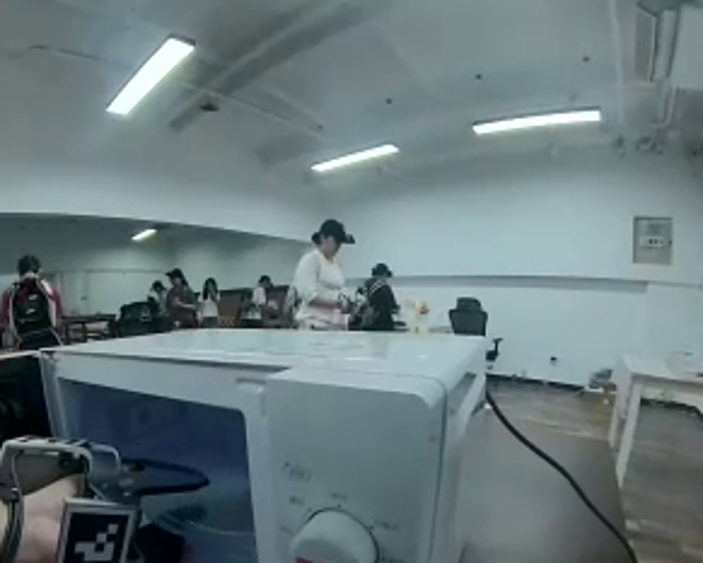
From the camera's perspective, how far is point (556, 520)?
16.85 inches

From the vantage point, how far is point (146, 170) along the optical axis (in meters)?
4.378

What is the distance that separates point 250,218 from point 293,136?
1.335 m

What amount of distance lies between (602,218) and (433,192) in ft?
7.786

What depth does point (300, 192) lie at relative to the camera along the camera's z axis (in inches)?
243.24

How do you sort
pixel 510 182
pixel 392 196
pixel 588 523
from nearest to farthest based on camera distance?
pixel 588 523 → pixel 510 182 → pixel 392 196

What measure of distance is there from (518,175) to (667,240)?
213.4 cm

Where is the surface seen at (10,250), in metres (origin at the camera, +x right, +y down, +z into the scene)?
(-4.137, -0.675, 3.652)

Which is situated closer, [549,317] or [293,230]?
[549,317]

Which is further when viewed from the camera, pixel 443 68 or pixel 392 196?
pixel 392 196

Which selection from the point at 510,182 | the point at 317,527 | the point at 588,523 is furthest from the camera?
the point at 510,182

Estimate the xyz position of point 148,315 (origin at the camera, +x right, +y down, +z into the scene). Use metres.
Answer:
(-1.949, 0.245, 3.277)

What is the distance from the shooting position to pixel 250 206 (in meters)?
5.524

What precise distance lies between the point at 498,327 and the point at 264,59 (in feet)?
14.253

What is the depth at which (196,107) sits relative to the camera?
4300mm

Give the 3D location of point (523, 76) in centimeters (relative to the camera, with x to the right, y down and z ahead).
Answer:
(175.8, -223.9, 367.9)

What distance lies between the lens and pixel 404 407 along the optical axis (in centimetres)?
14.5

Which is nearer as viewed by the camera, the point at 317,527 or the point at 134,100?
the point at 317,527

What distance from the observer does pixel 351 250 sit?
624.7 cm

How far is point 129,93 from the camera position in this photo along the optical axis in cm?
285.6

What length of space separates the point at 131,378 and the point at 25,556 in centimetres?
16.4

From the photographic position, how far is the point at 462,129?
4.849m

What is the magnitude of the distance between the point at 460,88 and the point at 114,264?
4.864 metres
